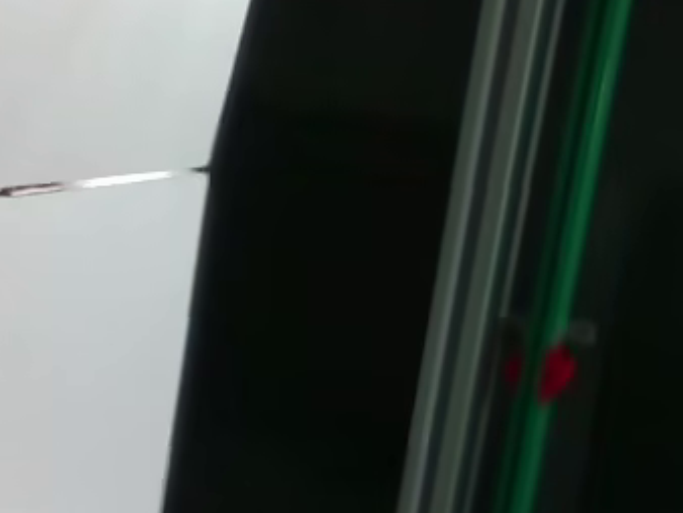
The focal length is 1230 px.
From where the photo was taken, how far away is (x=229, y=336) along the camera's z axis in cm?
229.8

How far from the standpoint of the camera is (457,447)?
2103 millimetres

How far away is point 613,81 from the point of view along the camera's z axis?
200.6 centimetres

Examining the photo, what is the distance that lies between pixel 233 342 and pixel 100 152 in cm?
159.0

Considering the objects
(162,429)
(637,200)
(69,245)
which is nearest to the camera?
(69,245)

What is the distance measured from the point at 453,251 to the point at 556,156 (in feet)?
0.77

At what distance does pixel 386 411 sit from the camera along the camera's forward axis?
86.34 inches

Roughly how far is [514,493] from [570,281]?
399mm

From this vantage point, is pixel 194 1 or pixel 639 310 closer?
pixel 194 1

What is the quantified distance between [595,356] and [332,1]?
758 mm

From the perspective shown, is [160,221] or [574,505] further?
[574,505]

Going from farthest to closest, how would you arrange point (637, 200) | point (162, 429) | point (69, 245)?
point (637, 200)
point (162, 429)
point (69, 245)

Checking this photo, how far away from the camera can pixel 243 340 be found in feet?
7.51

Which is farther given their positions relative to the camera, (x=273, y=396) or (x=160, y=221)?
(x=273, y=396)

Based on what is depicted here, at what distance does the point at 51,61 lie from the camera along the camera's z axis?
665mm

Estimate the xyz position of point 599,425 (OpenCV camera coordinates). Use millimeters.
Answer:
(451, 296, 2127)

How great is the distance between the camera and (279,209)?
2212 millimetres

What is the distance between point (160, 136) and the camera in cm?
77.4

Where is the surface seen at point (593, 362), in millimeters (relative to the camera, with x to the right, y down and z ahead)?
(437, 185, 2112)

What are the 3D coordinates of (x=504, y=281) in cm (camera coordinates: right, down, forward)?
(27.8, 4.3, 208.8)

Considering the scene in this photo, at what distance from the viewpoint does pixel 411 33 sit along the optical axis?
206.0cm

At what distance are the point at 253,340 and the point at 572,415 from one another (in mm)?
599

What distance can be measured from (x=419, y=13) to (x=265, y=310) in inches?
23.88
